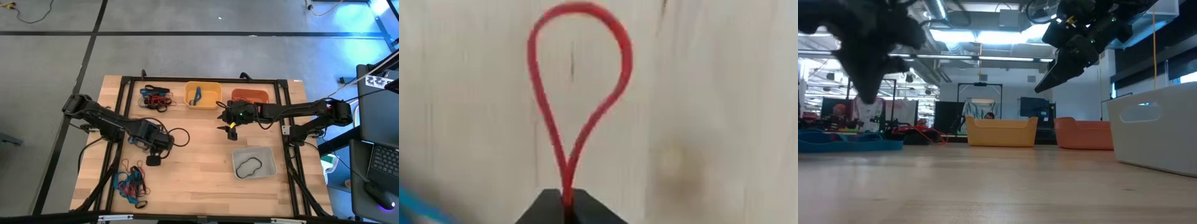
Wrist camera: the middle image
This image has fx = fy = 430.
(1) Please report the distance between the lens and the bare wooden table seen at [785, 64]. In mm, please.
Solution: 190 mm
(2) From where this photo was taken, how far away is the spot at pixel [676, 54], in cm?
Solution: 18.0 cm
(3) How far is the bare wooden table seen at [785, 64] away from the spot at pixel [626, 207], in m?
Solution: 0.088 m
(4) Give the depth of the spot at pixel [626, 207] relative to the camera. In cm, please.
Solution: 18.7 cm
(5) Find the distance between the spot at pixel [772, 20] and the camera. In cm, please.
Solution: 18.5 cm
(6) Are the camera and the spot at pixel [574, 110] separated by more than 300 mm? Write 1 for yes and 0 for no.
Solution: 0
